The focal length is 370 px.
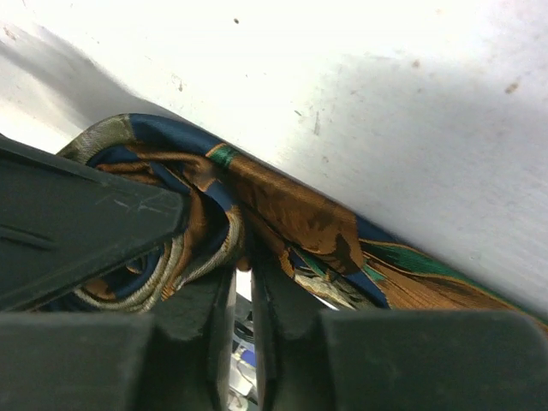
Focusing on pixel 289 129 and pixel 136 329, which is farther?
pixel 289 129

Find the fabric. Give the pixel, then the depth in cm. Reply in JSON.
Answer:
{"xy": [293, 215], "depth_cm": 10.6}

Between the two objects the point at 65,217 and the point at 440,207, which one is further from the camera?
the point at 65,217

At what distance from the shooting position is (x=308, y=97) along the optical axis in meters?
0.072

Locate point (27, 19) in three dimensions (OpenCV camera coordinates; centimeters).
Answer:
(-7.5, -5.6, 10.7)

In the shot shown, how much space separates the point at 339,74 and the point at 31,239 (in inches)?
3.67

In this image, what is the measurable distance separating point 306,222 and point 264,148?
2.4 cm

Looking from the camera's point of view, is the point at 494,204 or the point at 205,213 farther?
the point at 205,213

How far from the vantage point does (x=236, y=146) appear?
0.338 ft

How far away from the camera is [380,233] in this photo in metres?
0.096

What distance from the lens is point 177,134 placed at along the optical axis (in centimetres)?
10.8

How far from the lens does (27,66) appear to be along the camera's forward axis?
0.456 ft

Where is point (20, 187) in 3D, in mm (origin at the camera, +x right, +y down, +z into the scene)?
(-75, -5, 104)

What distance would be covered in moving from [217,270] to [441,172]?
7.0cm

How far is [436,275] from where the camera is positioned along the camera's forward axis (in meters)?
0.094

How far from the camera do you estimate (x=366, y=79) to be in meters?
0.061

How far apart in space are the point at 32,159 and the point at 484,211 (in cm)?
11.3

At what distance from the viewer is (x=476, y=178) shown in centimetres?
6.6
